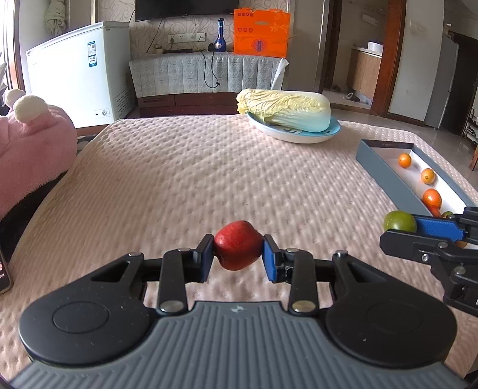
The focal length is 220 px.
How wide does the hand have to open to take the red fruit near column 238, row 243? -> 3.1 centimeters
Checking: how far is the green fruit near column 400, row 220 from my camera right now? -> 12.7 centimeters
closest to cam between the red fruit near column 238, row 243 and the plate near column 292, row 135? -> the red fruit
